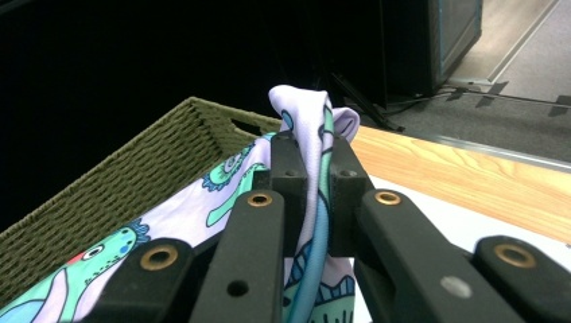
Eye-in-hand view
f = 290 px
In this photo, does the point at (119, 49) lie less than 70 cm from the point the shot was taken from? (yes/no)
no
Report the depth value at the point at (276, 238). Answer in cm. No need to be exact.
6 cm
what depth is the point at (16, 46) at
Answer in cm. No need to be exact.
73 cm
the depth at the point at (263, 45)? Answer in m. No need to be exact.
1.25 m
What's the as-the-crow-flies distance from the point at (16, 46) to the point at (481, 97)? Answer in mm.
1753 mm
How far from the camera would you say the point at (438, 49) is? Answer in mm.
1343 mm
